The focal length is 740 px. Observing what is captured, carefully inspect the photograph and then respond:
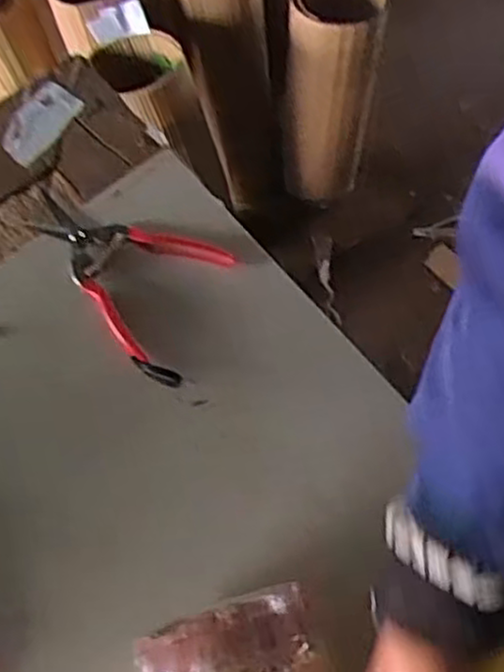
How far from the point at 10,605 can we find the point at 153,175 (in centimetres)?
36.9

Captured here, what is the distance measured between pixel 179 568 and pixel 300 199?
923mm

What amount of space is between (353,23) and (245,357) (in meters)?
0.662

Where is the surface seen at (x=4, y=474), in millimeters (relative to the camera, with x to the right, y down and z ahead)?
(-188, 105, 561)

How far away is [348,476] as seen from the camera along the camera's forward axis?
556 mm

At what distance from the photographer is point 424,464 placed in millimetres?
364

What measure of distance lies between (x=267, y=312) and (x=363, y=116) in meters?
0.705

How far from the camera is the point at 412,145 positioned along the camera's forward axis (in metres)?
1.507

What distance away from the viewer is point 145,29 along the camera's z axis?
1041 mm

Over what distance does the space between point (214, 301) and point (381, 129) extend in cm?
98.6

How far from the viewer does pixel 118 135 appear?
0.687m

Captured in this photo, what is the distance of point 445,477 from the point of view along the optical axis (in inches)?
13.93

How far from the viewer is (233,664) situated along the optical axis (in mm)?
406

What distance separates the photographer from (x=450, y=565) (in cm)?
34.5

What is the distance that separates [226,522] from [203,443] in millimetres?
64

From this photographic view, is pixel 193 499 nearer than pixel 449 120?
Yes

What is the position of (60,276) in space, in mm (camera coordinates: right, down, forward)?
(-154, -47, 610)

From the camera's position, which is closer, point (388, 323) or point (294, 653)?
point (294, 653)

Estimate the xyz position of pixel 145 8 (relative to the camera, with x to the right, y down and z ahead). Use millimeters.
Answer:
(-140, -432, 1028)

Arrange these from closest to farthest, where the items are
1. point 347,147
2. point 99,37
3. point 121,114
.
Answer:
1. point 121,114
2. point 99,37
3. point 347,147

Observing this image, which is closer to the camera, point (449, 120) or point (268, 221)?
point (268, 221)

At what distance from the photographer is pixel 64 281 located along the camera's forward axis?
607 mm

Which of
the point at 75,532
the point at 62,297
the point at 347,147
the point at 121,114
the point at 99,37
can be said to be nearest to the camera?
the point at 75,532
